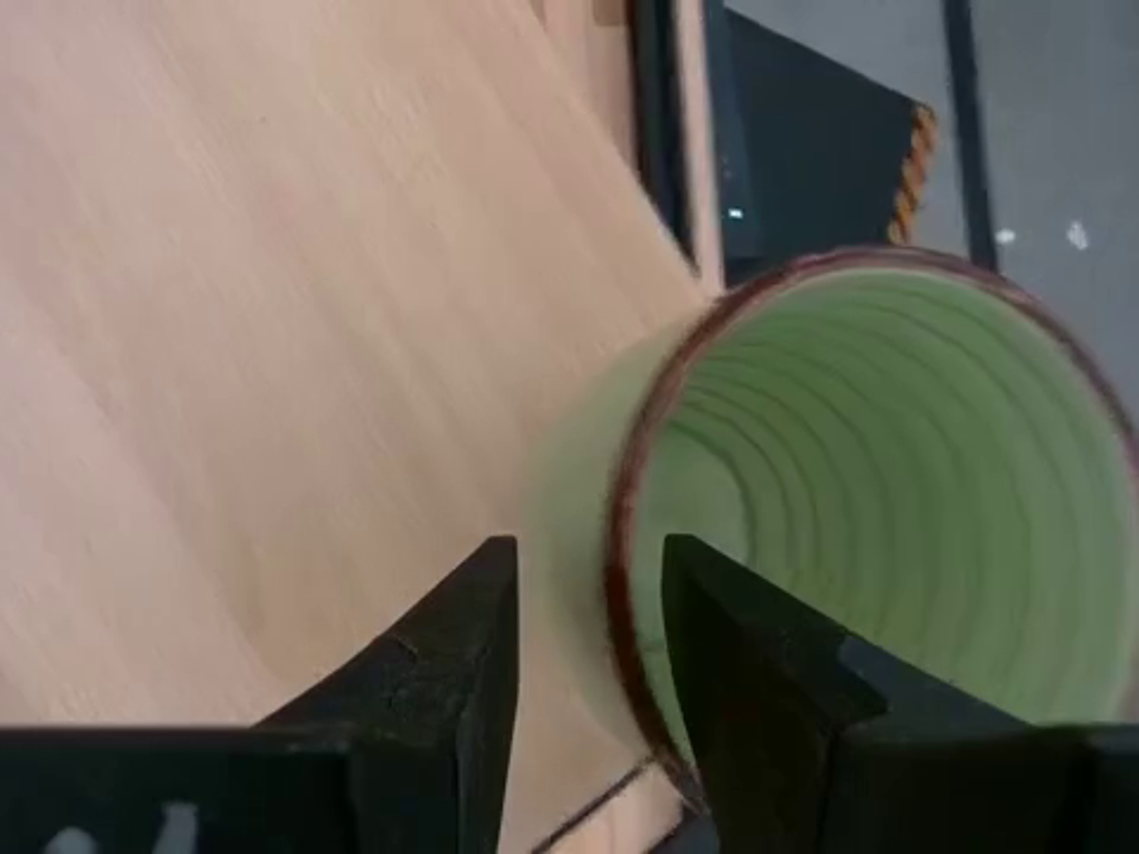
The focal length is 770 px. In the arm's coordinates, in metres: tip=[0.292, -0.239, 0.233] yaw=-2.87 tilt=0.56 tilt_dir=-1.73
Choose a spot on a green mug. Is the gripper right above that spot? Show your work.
Green mug: pixel (966, 513)
Going straight down, the gripper lands at: (470, 553)
Error right in the picture ≈ 0.074 m
Error up in the picture ≈ 0.008 m
Picture right, in the arm's axes = (cos(yaw), sin(yaw)) = (cos(-2.87), sin(-2.87)) = (-0.963, -0.268)
Picture up, in the arm's axes = (-sin(yaw), cos(yaw)) = (0.268, -0.963)
Move = error right × picture right + error up × picture up = 0.074 × (-0.963, -0.268) + 0.008 × (0.268, -0.963) = (-0.069, -0.028) m
Target = tip + move = (0.292, -0.239) + (-0.069, -0.028) = (0.223, -0.267) m
Distance to move = √((-0.069)² + (-0.028)²) = 0.074 m
Lined up (within 0.02 m)? 0.074 ≥ 0.02, so no
